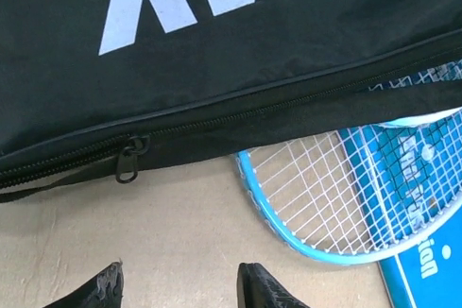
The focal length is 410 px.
Query: Would a small rightward shift of the gripper, as seen by the wrist camera, take it toward or away from the light-blue racket? Format: JSON
Result: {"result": "toward"}
Query: If someone accidentally deleted half the image and the part of the blue cover at (444, 276) vanished, which half went, left or right? Format: JSON
Result: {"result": "right"}
Query: Between the light-blue racket and the image centre, which has the larger pixel x-coordinate, the object or the centre? Format: JSON
Result: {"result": "the object"}
Query: If the robot shifts sideways to the camera's right, does it go away from or toward the blue cover at (444, 276)? Format: JSON
Result: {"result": "toward"}
